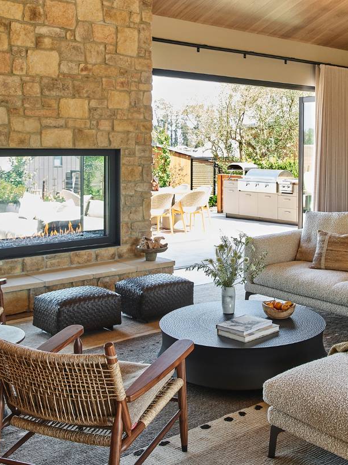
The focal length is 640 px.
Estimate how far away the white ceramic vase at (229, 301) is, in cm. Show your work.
Opposite edges: (228, 286), (228, 315)
True size ≈ 18.8 cm
Size in pixels = 315 - 286 = 29 px
Depth = focal length × true size / size in pixels = 640 × 18.8 / 29 = 414.9 cm
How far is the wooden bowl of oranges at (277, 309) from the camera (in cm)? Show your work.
Opposite edges: (262, 307), (295, 307)
True size ≈ 21.1 cm
Size in pixels = 295 - 262 = 33 px
Depth = focal length × true size / size in pixels = 640 × 21.1 / 33 = 409.2 cm
